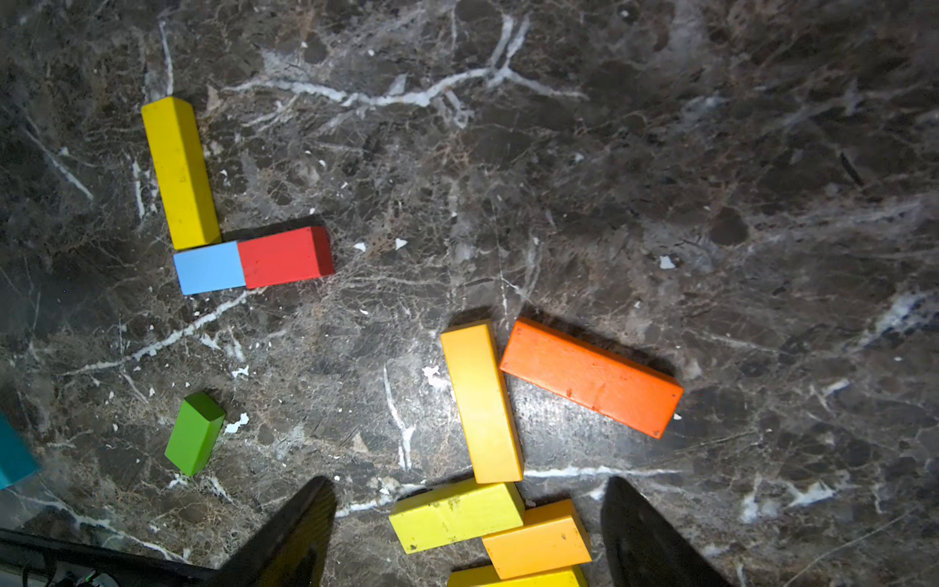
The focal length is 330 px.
Gripper aimed at the orange block at (614,386), within 5 centimetres? True or false?
=> false
Advance the TCP 10 centimetres along its approach direction: would it remain short of the short yellow block at (464,510)? True or false?
=> false
Which direction and how far sideways to align the fingertips with the short light blue block at (210,270)? No need to be exact. Spell it out.
=> eighteen centimetres to the left
With respect to the gripper, is the green block at (200,418) located on the left or on the right?
=> left
Is the gripper going to be short of the short light blue block at (210,270) even after moving 32 centimetres in the direction it points? True or false?
=> false
Specify the displacement of the fingertips to the long yellow block at (174,143), resolved along the gripper's left-right, up-down and forward-back axes. No need to be exact. Spell it out.
=> nineteen centimetres to the left, eight centimetres up and seventeen centimetres forward
Along the gripper's pointing direction, would the green block at (200,418) lie beyond a 5 centimetres advance? True or false?
=> true
Along the line the hand is pointing, how far ahead of the fingertips does the orange block at (614,386) lie? No need to be exact. Spell it out.
=> seven centimetres
